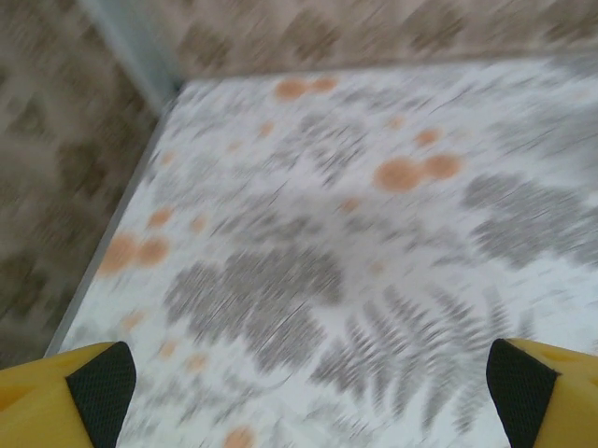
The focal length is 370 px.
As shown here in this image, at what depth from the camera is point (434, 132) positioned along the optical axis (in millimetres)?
356

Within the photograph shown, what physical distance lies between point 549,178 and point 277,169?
0.244 metres

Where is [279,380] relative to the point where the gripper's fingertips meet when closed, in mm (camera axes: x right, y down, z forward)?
(-18, 79, 170)

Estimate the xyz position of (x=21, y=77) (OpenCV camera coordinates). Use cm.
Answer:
(-26.4, -13.9, 33.8)

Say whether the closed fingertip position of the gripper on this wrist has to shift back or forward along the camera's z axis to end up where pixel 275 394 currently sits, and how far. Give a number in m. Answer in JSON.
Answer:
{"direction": "forward", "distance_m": 0.166}

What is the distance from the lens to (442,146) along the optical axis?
1.131ft

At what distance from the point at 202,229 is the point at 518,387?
1.010 ft

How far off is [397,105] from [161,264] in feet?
0.944

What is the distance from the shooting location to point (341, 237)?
1.035 feet

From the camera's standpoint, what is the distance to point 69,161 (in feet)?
1.285

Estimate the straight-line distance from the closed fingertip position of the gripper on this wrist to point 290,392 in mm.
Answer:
186

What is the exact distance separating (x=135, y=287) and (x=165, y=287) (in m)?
0.031

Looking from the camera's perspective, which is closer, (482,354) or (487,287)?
(482,354)

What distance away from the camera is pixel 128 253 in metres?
0.353

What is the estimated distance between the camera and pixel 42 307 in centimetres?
36.7

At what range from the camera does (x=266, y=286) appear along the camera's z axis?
305 millimetres

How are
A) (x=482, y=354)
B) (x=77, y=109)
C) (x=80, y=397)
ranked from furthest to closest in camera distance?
(x=77, y=109)
(x=482, y=354)
(x=80, y=397)

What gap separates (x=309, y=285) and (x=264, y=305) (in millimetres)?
40

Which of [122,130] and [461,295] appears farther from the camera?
[122,130]

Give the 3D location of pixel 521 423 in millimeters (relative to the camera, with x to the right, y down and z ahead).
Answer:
(49, 44, 80)

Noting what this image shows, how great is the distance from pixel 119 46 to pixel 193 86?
0.096 meters

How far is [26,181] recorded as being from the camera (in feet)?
1.139

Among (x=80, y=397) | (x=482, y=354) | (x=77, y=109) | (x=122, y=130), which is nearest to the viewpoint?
(x=80, y=397)

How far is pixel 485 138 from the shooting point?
0.339 metres

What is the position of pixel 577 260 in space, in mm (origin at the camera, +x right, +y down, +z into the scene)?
(203, 27, 265)

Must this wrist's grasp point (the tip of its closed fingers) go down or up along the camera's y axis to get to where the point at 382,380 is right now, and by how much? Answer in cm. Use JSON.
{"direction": "down", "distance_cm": 7.3}
